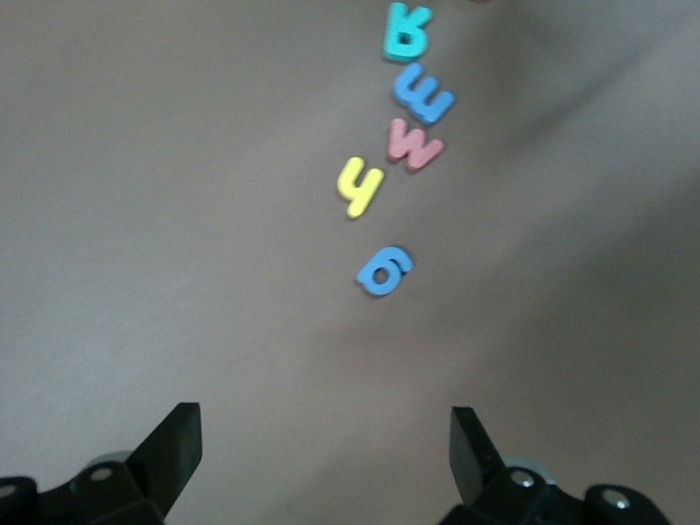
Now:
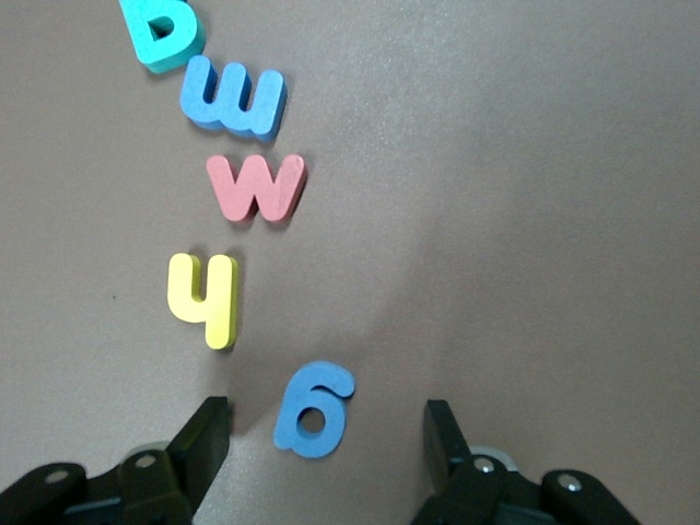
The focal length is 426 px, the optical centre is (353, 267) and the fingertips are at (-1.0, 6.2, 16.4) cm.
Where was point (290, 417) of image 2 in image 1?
[371, 268]
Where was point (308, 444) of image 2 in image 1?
[374, 285]
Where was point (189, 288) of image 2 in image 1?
[353, 177]
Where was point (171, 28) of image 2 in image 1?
[409, 41]
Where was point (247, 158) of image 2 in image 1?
[416, 129]
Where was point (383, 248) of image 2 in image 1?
[457, 208]
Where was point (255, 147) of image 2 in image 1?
[419, 124]
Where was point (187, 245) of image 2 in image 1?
[359, 155]
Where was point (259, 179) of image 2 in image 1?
[417, 143]
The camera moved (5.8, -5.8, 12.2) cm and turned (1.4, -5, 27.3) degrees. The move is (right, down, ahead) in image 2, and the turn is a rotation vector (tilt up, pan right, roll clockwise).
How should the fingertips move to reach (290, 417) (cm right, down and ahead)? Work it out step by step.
Same point in image 1: (371, 268)
Lens distortion: small
Without the rotation = (371, 268) rotated by (-1.4, 5, -27.3) degrees = (408, 261)
Shift in y = 261 - 417 = -156 px
Pixels from centre = 261 - 267 = -6 px
Depth = (focal length * move down - pixels from centre * move ahead) / shift = (426 * (-5.8) - (-6) * 12.2) / (-156) = (-2470.8 - (-73.2)) / (-156) = -2397.6 / (-156) = 15.4 cm
Right of the camera = (x - centre x) * depth / focal length = (290 - 353) * 15.4 / 426 = -2.3 cm
Down from the camera = (y - centre y) * depth / focal length = (417 - 267) * 15.4 / 426 = 5.4 cm
Offset = (right, down, depth) - fingertips = (-2.3, 5.4, 15.4) - (-1.0, 6.2, 16.4) = (-1.3, -0.8, -1.0) cm
Is that point where the fingertips would close? yes
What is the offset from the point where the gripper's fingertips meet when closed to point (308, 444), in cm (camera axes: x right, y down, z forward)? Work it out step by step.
Same point in image 1: (374, 285)
Lens distortion: small
Without the rotation = (374, 285) rotated by (-1.4, 5, -27.3) degrees = (419, 275)
Shift in y = 275 - 444 = -169 px
Pixels from centre = 275 - 267 = 8 px
Depth = (focal length * move down - pixels from centre * move ahead) / shift = (426 * (-5.8) - 8 * 12.2) / (-169) = (-2470.8 - 97.6) / (-169) = -2568.4 / (-169) = 15.2 cm
Right of the camera = (x - centre x) * depth / focal length = (308 - 353) * 15.2 / 426 = -1.6 cm
Down from the camera = (y - centre y) * depth / focal length = (444 - 267) * 15.2 / 426 = 6.3 cm
Offset = (right, down, depth) - fingertips = (-1.6, 6.3, 15.2) - (-1.0, 6.2, 16.4) = (-0.6, 0.1, -1.2) cm
Is that point where the fingertips would close? yes
